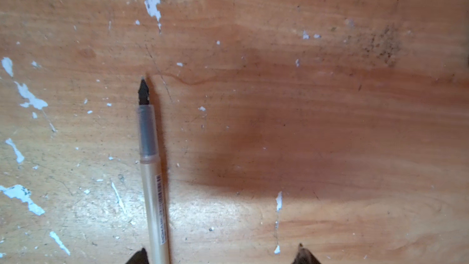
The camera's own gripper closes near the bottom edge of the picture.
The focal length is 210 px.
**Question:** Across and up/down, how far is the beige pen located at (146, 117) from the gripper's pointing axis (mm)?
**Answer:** left: 42 mm; up: 43 mm

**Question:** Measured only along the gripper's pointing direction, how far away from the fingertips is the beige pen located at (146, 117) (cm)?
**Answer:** 5 cm

